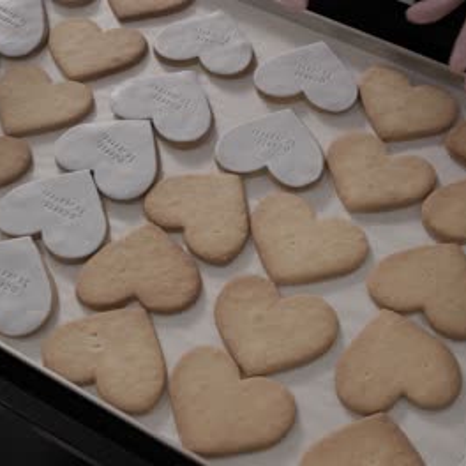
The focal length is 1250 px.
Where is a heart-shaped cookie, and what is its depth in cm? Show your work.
Pixel: (226, 405)
Edges: (170, 382), (286, 431)
Apparent size = √((286 − 170)² + (431 − 382)²) = 126 px
Actual size ≈ 7.0 cm
Distance = focal length × actual size / apparent size = 1250 × 7.0 / 126 = 69.4 cm
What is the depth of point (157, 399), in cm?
69.8
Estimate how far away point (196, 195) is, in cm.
77.3
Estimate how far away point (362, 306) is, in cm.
73.9
